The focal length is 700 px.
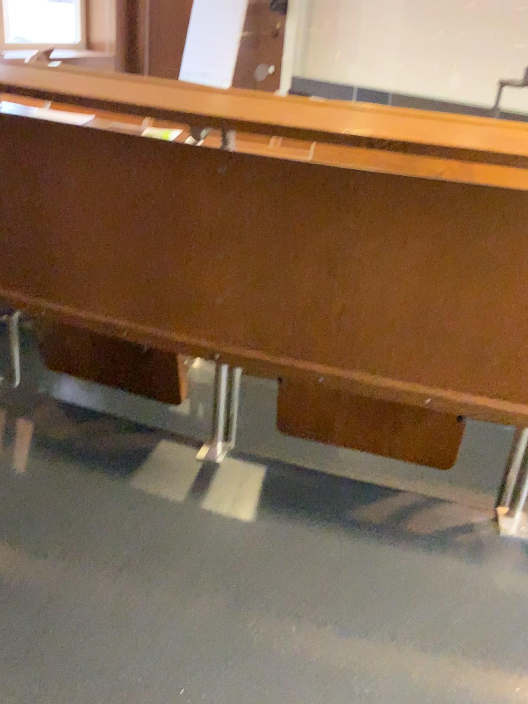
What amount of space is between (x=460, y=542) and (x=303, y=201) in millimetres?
757

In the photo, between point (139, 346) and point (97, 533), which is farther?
point (139, 346)

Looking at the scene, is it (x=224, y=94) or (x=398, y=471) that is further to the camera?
(x=398, y=471)

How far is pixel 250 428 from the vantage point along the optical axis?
87.9 inches

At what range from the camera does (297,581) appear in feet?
4.23

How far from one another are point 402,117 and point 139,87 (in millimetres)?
475

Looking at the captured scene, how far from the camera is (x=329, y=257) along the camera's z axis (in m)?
1.27

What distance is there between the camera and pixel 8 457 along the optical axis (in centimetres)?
154

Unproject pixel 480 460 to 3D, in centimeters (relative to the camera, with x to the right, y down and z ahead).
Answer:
(65, 32, 210)

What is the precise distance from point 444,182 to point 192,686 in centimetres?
88

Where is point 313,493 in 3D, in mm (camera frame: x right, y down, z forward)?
(109, 313, 1554)

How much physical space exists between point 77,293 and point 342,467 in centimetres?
79

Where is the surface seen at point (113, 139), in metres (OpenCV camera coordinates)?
(-0.28, -0.39, 1.27)

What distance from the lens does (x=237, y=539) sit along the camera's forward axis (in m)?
1.38

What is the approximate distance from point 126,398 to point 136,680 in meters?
1.11

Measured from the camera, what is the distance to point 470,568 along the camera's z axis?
1.37 meters

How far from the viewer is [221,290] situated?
1.37 m

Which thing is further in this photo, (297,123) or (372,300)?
(372,300)

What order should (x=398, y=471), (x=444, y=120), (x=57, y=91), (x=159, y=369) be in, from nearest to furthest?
1. (x=444, y=120)
2. (x=57, y=91)
3. (x=159, y=369)
4. (x=398, y=471)

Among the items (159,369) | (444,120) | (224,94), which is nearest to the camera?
(444,120)

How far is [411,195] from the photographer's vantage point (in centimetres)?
118

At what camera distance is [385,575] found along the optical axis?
1.33 meters

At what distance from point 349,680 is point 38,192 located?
1.06 m
